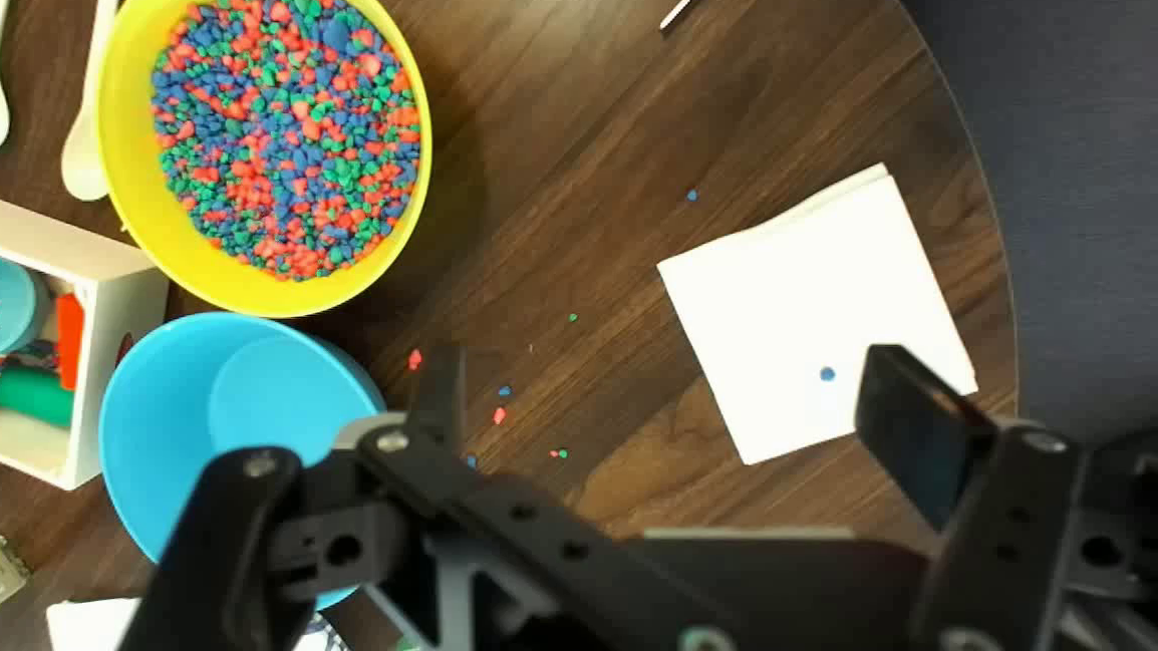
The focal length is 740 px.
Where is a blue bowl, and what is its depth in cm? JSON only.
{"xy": [228, 383], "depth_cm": 45.1}
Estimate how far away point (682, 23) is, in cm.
35.8
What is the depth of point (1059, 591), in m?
0.08
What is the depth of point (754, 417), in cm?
39.4
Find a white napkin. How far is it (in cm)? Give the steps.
Location: (812, 286)
Edge pixels: (704, 371), (934, 274)
Apparent size = sqrt((934 - 704)^2 + (371 - 274)^2) = 250 px
Actual size: about 12.0 cm
Depth = focal length * actual size / apparent size = 740 * 12.0 / 250 = 35.5 cm
